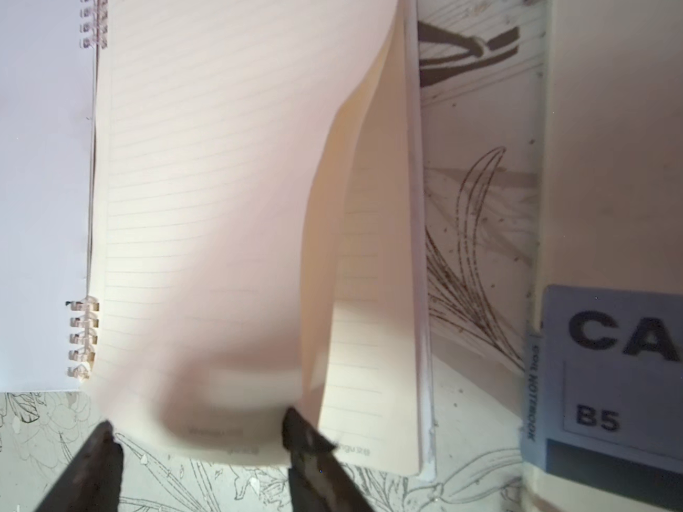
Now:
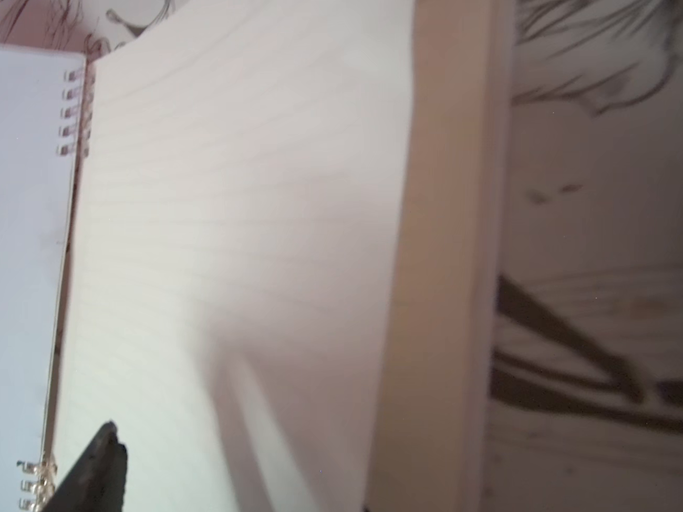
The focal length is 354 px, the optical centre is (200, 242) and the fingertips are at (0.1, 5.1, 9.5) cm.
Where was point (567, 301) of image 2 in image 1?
[444, 19]
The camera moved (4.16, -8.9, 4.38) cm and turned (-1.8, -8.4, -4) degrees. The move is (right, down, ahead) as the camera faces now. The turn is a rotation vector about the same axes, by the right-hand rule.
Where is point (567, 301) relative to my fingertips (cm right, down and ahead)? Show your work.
Match in image 1: (444, 19)
Lens distortion: small, but non-square pixels can throw off triangulation
Depth by eye ≈ 7.5 cm
Right of the camera = (x - centre x) · depth / focal length = (567 - 200) · 7.5 / 354 = 7.8 cm
Down from the camera = (y - centre y) · depth / focal length = (301 - 242) · 7.5 / 354 = 1.2 cm
From the fingertips = (right, down, depth) - fingertips = (7.8, 1.2, 7.5) - (0.1, 5.1, 9.5) = (7.7, -3.9, -2.0) cm
Between the fingers? no
